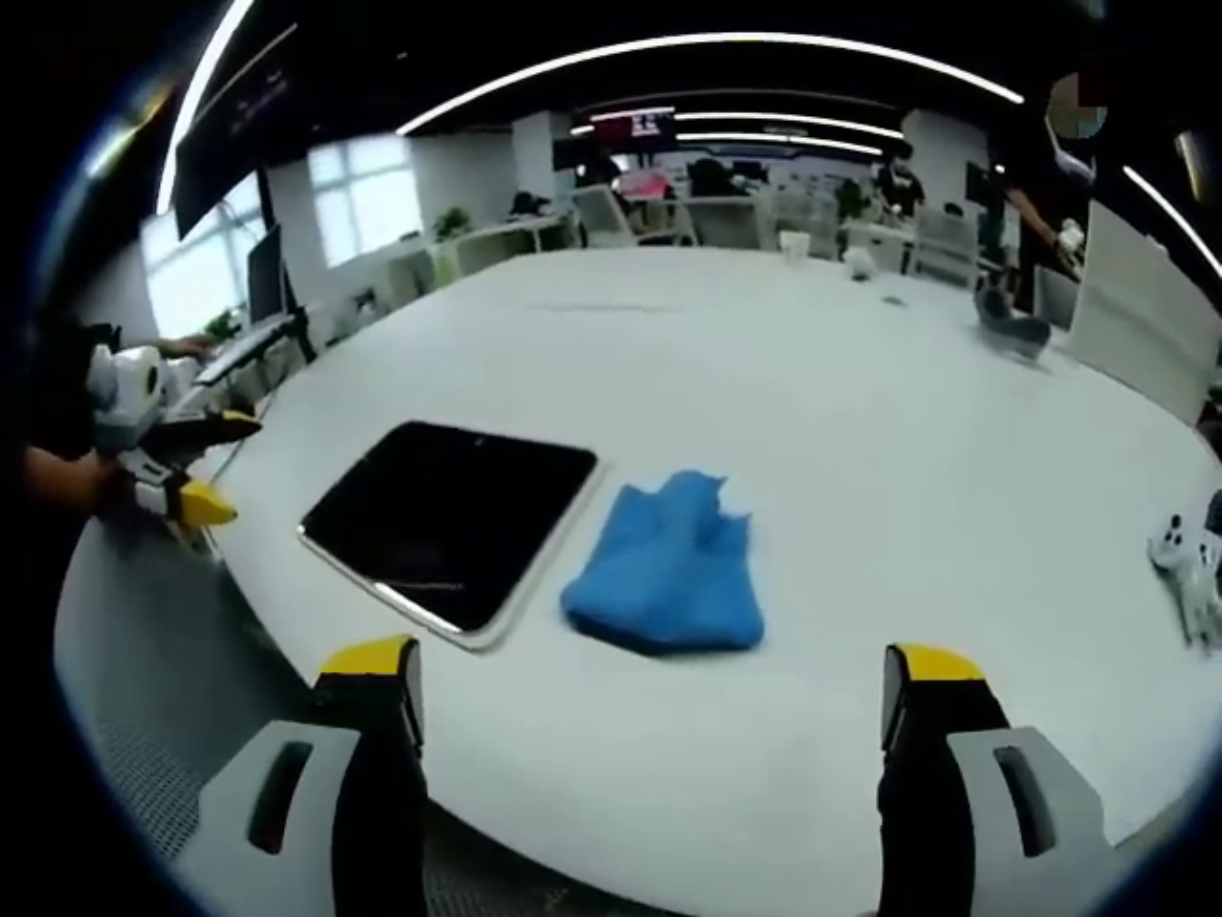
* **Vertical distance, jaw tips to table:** 6 centimetres
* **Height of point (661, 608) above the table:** 2 centimetres
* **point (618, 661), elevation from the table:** 0 centimetres
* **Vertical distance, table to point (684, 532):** 2 centimetres
